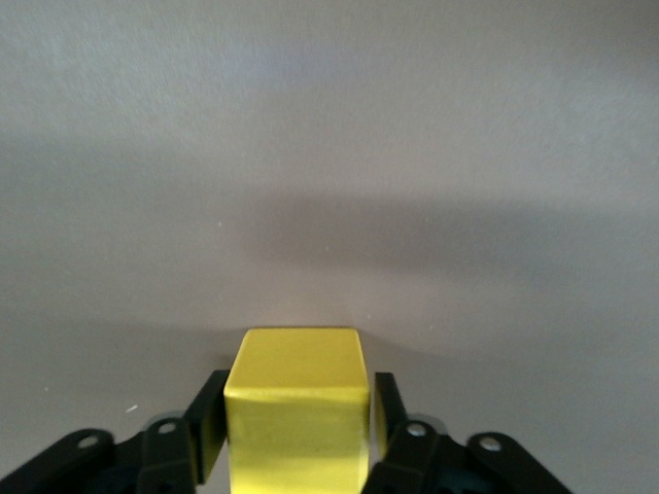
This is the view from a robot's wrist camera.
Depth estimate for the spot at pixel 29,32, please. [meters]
Its depth is about 0.148 meters.

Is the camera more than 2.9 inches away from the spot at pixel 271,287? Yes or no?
yes

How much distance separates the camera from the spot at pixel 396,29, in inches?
5.9 inches, roughly.

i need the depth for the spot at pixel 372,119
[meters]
Looks like 0.158 meters.

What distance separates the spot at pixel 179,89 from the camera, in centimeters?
The camera is 15.3 centimeters from the spot at pixel 179,89.

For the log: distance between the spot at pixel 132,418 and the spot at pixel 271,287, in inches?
It's about 3.7 inches.

